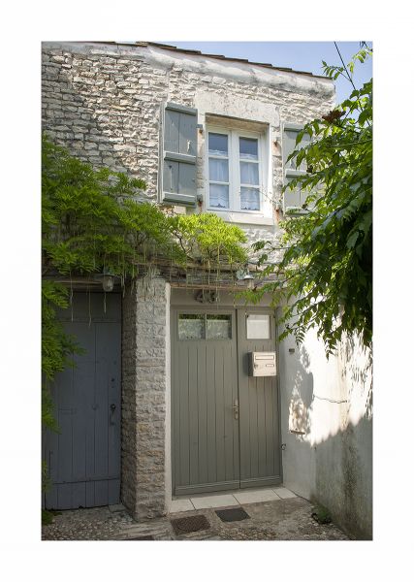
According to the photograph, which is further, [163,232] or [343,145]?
[163,232]

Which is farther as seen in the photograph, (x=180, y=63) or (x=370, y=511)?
(x=180, y=63)

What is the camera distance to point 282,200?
4.62 m

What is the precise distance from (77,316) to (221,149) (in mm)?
2256

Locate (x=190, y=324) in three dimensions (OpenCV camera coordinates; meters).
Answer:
(-0.17, 0.35, 4.70)

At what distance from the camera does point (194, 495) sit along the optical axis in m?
4.45

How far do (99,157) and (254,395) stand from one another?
2.88 meters

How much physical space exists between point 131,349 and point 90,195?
1.42 metres

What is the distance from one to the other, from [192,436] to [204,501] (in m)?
0.61

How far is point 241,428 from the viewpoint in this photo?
473 cm

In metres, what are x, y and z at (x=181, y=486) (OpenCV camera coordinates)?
(-0.25, 1.94, 4.44)

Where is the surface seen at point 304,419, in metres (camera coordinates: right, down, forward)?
(0.97, 1.28, 4.43)

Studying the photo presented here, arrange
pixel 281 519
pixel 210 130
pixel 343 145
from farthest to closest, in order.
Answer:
pixel 210 130, pixel 281 519, pixel 343 145

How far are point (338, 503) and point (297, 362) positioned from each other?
1388 mm

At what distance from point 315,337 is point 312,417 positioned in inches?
30.4

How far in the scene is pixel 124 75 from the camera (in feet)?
13.9

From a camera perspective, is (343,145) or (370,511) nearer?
(343,145)

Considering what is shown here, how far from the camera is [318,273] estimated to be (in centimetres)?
238

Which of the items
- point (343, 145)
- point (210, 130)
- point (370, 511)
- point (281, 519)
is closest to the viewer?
point (343, 145)

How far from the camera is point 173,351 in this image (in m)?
4.57

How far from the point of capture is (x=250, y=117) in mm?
4613

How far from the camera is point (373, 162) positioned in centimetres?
222

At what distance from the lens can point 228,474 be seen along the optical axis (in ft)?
15.2
